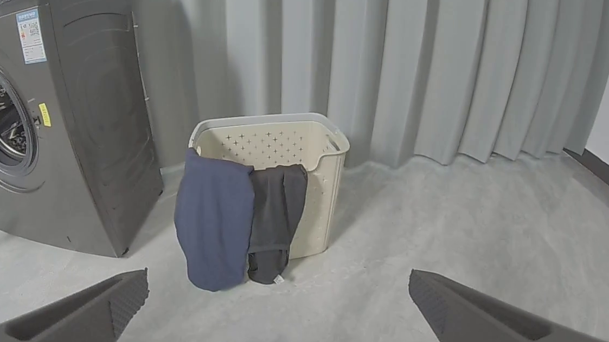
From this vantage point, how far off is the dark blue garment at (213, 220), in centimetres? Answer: 59.8 centimetres
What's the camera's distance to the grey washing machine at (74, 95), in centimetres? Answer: 56.4 centimetres
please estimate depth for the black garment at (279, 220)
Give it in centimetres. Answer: 61.9 centimetres
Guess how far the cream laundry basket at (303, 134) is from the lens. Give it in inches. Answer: 34.0 inches
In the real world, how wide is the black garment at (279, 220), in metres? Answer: 0.110 metres
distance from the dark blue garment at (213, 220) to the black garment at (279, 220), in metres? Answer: 0.146 metres
